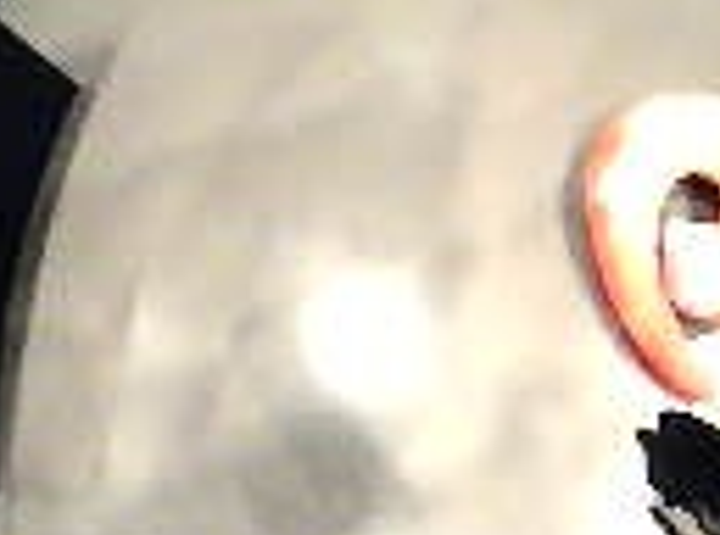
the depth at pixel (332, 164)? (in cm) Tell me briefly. Somewhere near 25.3cm.
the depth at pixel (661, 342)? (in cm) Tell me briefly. Somewhere near 15.2cm.
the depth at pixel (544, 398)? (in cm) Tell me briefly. Somewhere near 17.6cm.
